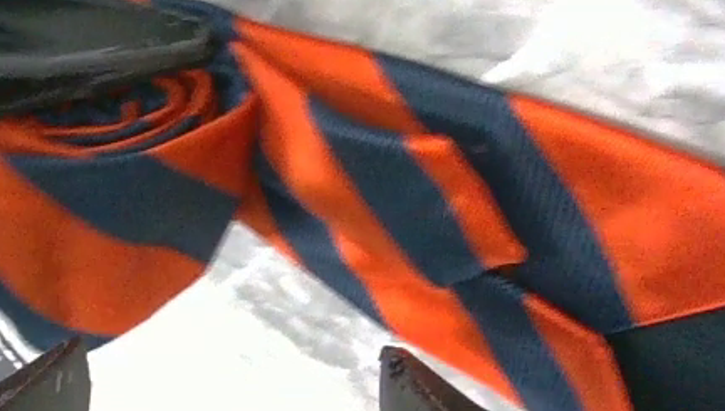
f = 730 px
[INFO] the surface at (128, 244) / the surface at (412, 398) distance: 6 centimeters
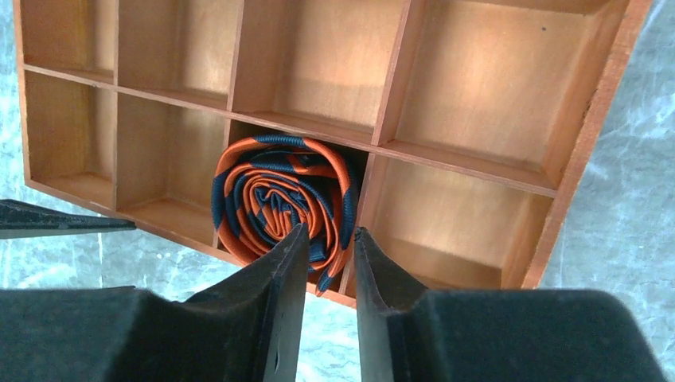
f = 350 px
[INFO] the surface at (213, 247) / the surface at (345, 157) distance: 10 centimeters
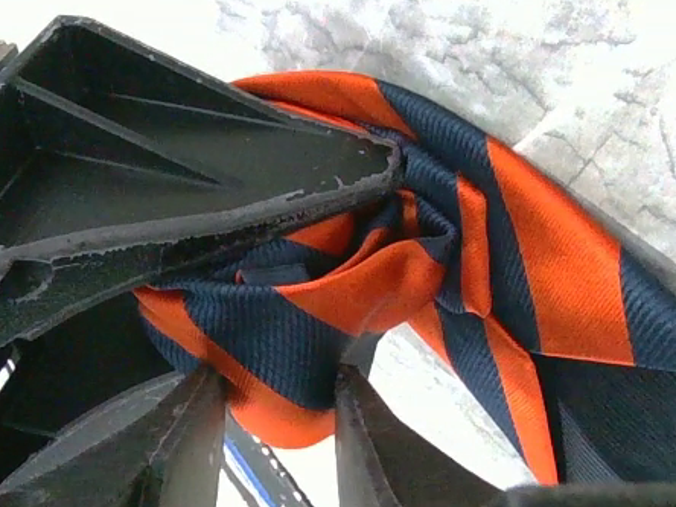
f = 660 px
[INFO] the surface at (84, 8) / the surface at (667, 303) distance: 28 centimeters
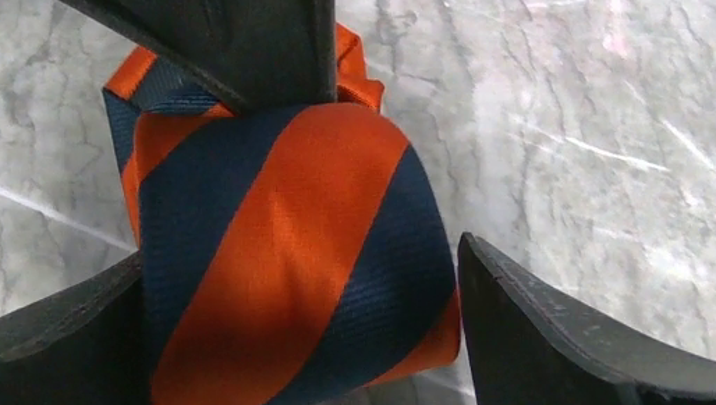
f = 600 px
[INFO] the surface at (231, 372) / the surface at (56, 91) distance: 10 centimeters
